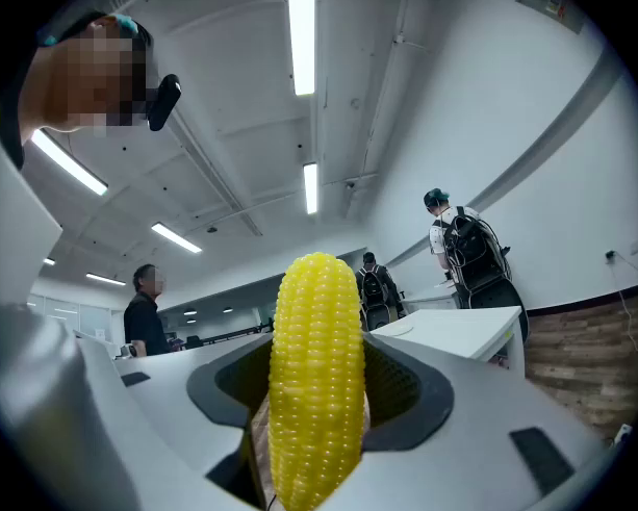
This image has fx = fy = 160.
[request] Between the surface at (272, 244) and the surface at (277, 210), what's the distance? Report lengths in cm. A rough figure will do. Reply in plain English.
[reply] The Euclidean distance from the surface at (272, 244) to the surface at (277, 210) measures 95 cm.
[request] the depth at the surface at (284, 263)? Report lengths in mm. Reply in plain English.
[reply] The depth of the surface at (284, 263) is 3897 mm.
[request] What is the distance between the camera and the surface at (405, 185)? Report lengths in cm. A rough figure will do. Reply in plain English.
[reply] The camera sees the surface at (405, 185) at a depth of 227 cm.
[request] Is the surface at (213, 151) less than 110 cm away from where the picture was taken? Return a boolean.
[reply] false
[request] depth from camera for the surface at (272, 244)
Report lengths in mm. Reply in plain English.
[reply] From the lens, the surface at (272, 244) is about 4028 mm away.
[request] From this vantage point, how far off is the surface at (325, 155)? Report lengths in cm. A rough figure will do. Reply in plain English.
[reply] The distance from the camera to the surface at (325, 155) is 241 cm.
